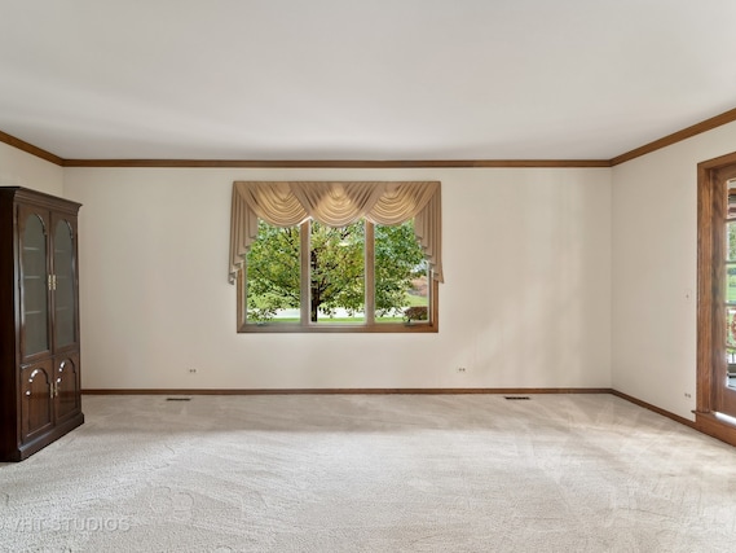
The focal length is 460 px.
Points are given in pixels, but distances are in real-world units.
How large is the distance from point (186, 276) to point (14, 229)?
2.04m

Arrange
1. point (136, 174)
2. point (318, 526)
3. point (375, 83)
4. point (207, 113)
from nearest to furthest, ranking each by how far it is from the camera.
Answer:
point (318, 526)
point (375, 83)
point (207, 113)
point (136, 174)

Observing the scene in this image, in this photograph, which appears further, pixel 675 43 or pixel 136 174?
pixel 136 174

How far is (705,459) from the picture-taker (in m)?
3.63

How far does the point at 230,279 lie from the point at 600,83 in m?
4.19

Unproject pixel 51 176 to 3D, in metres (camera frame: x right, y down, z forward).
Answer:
(-3.64, -1.14, 5.20)

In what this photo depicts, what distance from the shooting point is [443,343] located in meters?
5.59

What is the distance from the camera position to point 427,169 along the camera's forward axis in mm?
5596

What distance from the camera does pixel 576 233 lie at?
565 centimetres

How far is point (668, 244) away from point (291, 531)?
446cm

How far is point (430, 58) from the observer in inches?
113

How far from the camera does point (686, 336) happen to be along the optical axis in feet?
14.8

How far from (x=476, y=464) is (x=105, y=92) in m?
3.95

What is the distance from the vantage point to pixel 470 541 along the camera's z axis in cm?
251

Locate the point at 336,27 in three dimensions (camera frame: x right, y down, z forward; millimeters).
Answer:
(-169, -1347, 2484)

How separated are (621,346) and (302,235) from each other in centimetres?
405

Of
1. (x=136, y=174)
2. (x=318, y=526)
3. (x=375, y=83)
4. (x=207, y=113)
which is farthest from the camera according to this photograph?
(x=136, y=174)

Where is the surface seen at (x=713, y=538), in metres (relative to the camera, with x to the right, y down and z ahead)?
(1.90, 1.44, 2.56)

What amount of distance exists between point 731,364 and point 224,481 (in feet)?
14.3

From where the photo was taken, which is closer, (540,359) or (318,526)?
(318,526)

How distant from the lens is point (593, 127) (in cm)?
434

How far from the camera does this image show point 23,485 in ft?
10.3

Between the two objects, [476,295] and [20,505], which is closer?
[20,505]
